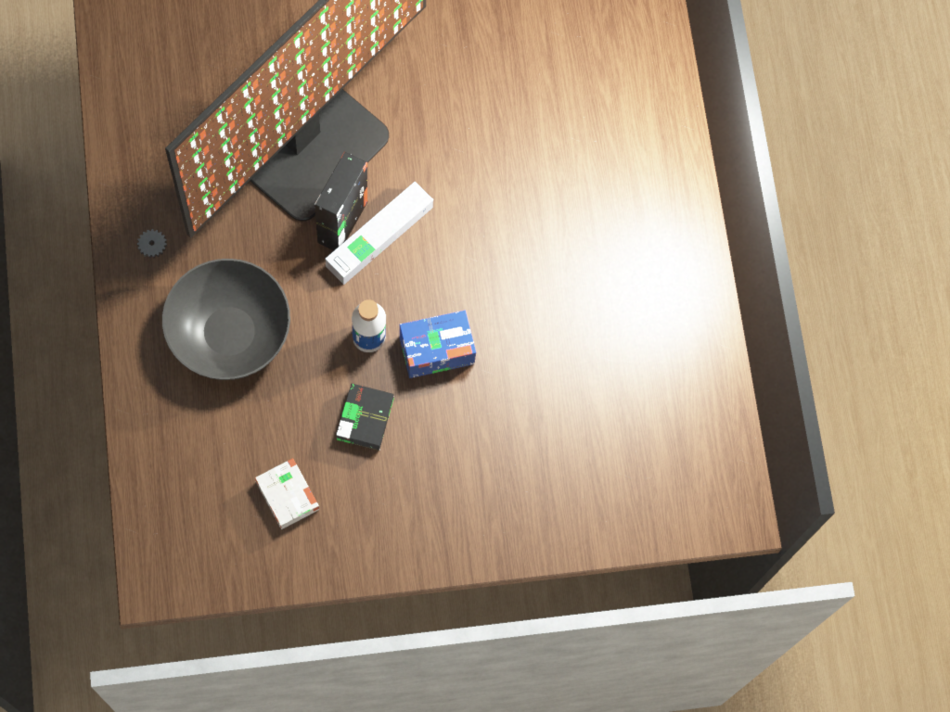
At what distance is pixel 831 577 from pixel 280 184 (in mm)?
1424

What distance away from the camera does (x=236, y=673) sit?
2713mm

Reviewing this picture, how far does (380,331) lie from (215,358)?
0.886ft

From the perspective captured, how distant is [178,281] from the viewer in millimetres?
3092

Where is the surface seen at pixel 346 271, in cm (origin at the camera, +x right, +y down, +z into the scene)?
(-20.3, -13.4, 314.3)

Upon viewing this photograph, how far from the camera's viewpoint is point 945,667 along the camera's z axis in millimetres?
3869

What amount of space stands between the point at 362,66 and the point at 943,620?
1648 mm

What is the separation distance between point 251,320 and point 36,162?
45.31 inches

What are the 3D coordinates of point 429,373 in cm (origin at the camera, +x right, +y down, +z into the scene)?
(-7.2, 2.7, 313.2)

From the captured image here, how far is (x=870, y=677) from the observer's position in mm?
3856

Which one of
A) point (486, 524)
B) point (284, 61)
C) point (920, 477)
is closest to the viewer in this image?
point (284, 61)

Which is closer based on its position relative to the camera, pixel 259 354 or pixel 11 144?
pixel 259 354

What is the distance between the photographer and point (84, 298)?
13.170 ft

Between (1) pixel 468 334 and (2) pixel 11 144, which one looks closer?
(1) pixel 468 334

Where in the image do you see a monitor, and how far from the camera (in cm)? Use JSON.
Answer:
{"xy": [288, 114], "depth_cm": 302.9}

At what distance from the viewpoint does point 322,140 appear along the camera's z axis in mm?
3238

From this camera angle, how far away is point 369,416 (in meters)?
3.081

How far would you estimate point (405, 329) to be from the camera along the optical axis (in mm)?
3094
